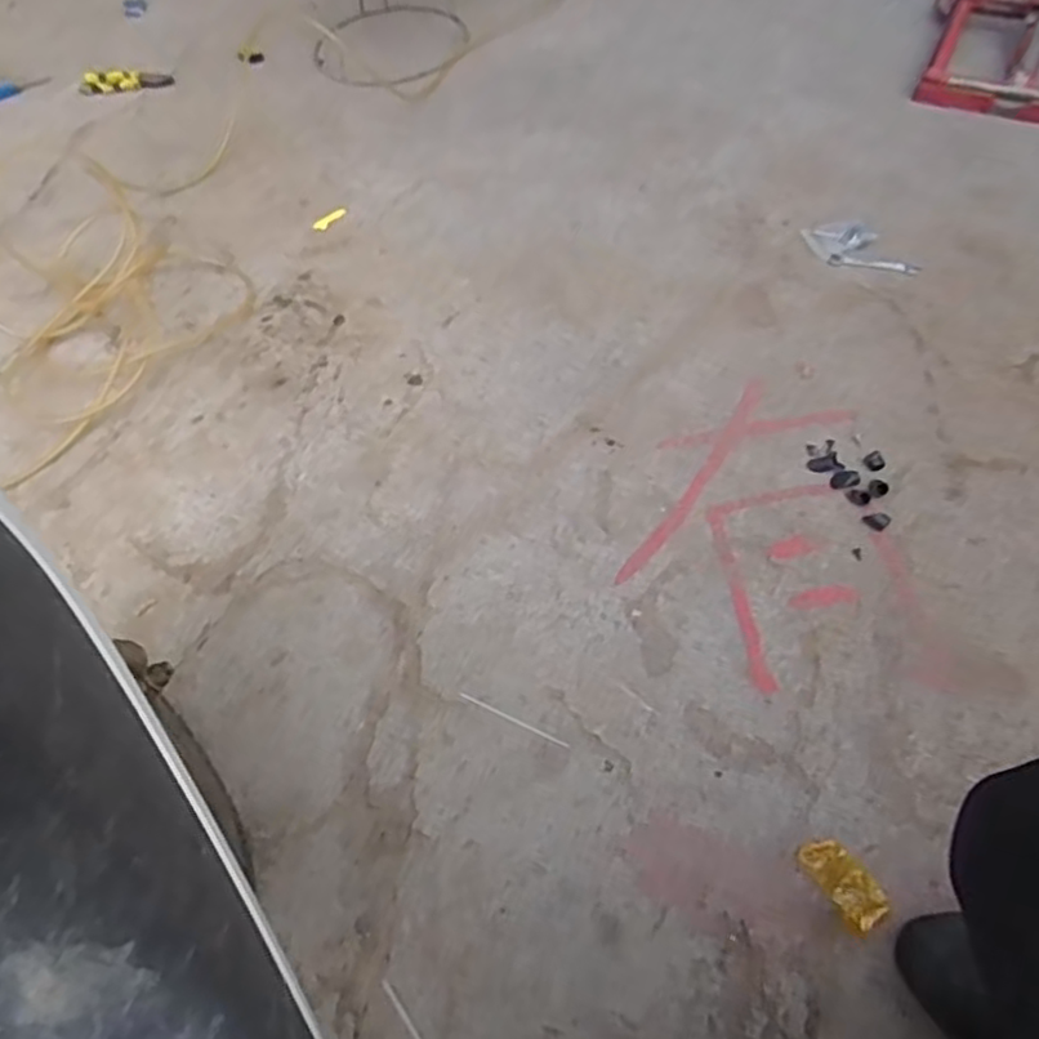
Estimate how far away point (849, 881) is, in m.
0.663
